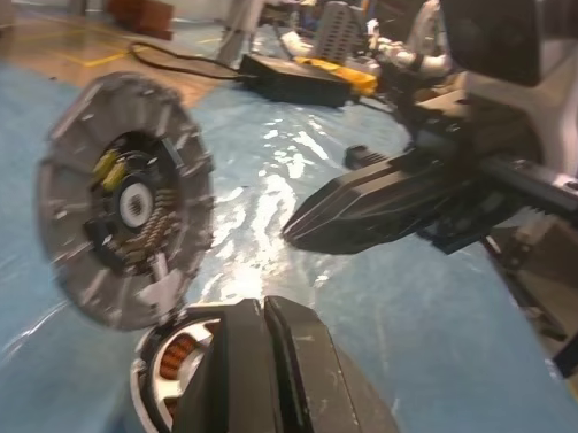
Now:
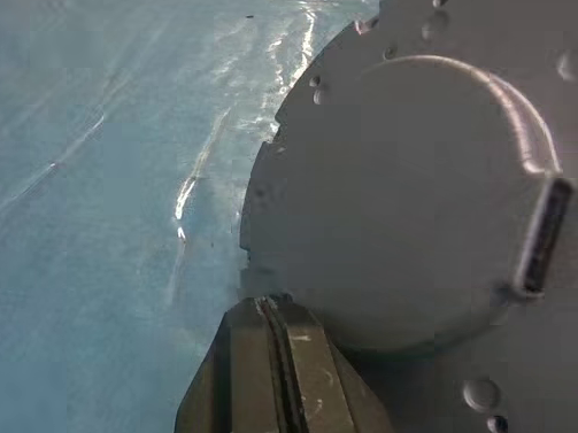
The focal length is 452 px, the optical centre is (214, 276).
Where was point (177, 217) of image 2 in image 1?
hidden
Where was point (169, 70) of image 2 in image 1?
hidden
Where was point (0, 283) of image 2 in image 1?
[7, 421]
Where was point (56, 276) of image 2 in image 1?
[58, 423]
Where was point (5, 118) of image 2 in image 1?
[26, 246]
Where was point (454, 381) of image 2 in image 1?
out of view
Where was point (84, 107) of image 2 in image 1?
hidden
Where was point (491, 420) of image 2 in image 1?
out of view
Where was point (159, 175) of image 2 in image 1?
hidden
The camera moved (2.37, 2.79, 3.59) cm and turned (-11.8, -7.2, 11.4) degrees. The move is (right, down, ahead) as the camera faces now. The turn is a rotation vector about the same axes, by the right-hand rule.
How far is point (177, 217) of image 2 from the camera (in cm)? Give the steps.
Match in image 1: hidden, so can't triangulate
Depth by eye ≈ 17.0 cm
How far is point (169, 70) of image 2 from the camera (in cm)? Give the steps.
Match in image 1: hidden, so can't triangulate
Depth by eye ≈ 26.4 cm
